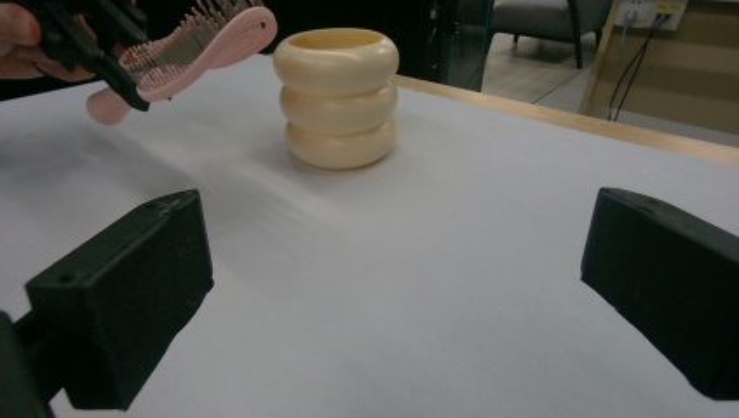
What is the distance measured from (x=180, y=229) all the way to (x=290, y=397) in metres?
0.122

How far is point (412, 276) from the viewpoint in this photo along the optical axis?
22.8 cm

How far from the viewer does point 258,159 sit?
1.154ft

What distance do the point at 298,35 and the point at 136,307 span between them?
309 millimetres

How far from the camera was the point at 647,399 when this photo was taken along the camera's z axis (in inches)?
6.42

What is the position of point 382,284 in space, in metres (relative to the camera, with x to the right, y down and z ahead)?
(0.008, 0.045, 0.223)

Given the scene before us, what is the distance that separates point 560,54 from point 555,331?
374.9 cm

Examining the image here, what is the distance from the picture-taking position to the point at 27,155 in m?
0.369

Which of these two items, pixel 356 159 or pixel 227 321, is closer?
pixel 227 321

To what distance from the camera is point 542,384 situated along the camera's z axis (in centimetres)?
17.0

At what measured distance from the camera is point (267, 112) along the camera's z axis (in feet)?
1.466

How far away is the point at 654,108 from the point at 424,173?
1344mm

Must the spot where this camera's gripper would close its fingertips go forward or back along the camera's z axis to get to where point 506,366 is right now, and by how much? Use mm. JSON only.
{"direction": "forward", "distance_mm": 65}

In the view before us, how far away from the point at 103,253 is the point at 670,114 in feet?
5.272

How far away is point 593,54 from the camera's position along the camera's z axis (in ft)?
10.535

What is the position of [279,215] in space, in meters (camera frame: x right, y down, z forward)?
(-0.066, 0.005, 0.281)

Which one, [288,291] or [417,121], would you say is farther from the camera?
[417,121]

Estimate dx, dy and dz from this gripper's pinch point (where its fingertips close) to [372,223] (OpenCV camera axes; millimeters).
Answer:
(-7, 4, 159)

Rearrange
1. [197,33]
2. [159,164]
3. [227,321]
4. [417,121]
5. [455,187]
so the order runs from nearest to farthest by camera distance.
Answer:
1. [227,321]
2. [197,33]
3. [455,187]
4. [159,164]
5. [417,121]

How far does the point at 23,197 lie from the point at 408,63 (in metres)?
1.506

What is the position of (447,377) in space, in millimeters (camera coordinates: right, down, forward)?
(36, 78, 175)

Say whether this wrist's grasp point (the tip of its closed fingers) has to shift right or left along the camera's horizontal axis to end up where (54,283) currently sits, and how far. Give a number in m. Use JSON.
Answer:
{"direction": "left", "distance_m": 0.053}

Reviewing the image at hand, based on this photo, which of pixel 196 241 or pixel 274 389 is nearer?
pixel 196 241

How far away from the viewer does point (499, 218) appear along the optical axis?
0.272 meters

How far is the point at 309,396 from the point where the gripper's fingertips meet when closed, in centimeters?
10.3

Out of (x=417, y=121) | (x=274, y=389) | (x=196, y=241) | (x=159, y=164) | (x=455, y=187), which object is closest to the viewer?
(x=196, y=241)

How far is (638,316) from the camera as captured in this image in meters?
0.078
